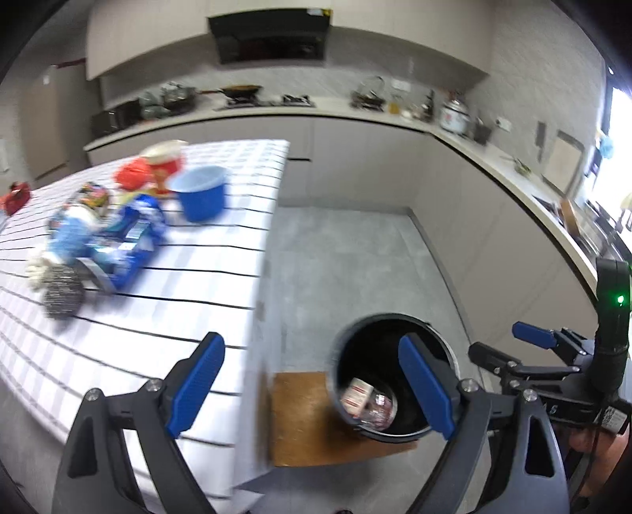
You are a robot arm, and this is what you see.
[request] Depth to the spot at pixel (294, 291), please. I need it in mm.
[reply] 1324 mm
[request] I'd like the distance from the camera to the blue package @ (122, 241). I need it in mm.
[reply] 179 mm
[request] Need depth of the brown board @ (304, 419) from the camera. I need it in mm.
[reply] 502 mm
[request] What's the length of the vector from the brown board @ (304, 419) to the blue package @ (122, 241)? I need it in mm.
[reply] 528 mm
